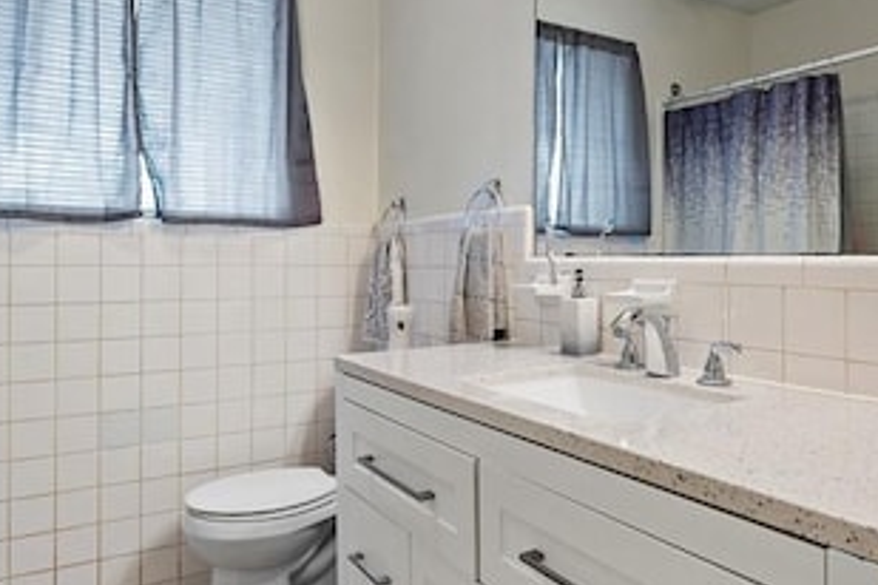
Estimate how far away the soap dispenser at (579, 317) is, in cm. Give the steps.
Endpoints: (579, 267), (579, 357)
Real span ≈ 20.1 cm
Span in the image = 357 - 267 = 90 px
Focal length ≈ 710 px
Depth = focal length * real span / span in the image = 710 * 20.1 / 90 = 158.6 cm
